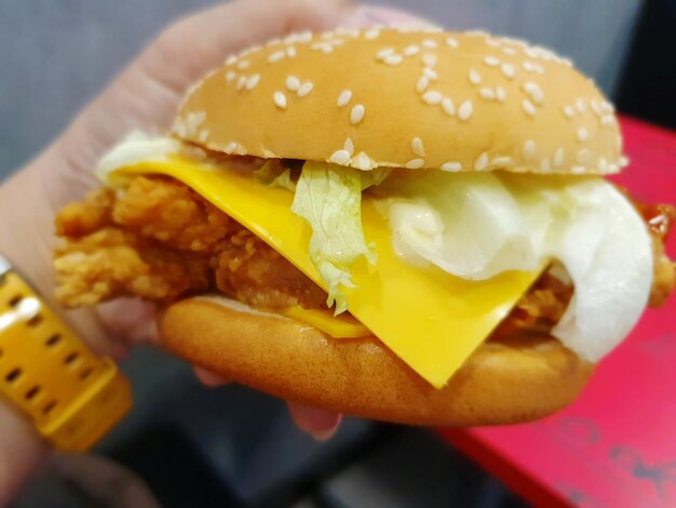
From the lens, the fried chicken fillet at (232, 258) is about 9.0 inches away.
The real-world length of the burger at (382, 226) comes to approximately 5.7 inches.
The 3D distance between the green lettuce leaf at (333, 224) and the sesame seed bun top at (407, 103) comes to 1.3 inches.
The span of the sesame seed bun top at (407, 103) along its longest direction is 4.0 inches.
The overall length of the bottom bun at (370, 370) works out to 4.0 inches.
